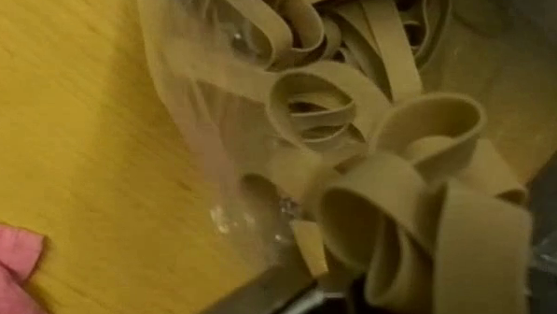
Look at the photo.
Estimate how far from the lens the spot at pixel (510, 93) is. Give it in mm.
About 450 mm.
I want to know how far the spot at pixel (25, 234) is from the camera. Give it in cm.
The spot at pixel (25, 234) sits about 40 cm away.
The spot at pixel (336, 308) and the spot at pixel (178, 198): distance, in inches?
I get 12 in.
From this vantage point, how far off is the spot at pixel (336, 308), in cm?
Close to 12 cm.
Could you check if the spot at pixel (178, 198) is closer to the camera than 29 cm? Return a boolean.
False
